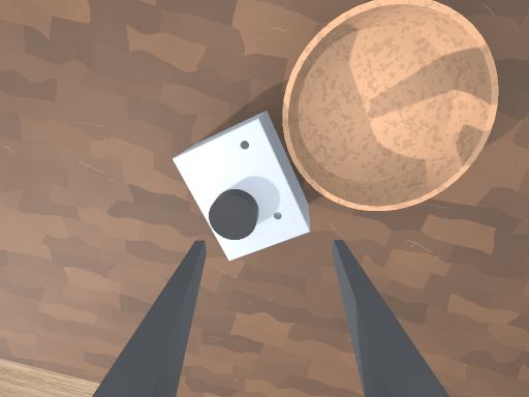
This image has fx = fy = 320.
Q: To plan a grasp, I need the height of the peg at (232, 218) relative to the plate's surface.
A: ~1 cm
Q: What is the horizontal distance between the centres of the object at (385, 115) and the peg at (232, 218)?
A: ~10 cm
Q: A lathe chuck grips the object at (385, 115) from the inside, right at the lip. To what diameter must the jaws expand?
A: ~11 cm
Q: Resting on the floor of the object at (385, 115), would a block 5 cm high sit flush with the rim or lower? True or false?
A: False
